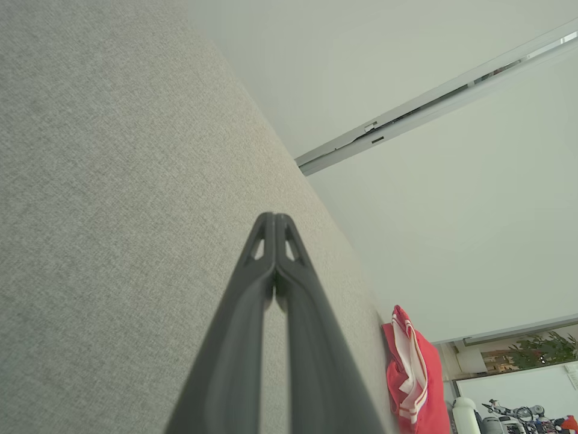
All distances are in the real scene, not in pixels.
What is the distance between pixel (15, 168) and pixel (366, 221), measured point to point?
Answer:
0.990 metres
In three-dimensional space, how far apart are pixel (103, 400) and pixel (474, 18)?
Answer:
0.915 metres
Does the camera see pixel (409, 244) at a greater distance than pixel (183, 184)?
Answer:
yes
Estimate the distance that separates pixel (225, 235) and pixel (183, 184).
Answer:
0.058 metres
Pixel (366, 221) or pixel (15, 168): which one is farther away from the camera?
Answer:
pixel (366, 221)
I need to know which is nearer the camera, pixel (225, 235) or pixel (103, 400).
Answer:
pixel (103, 400)
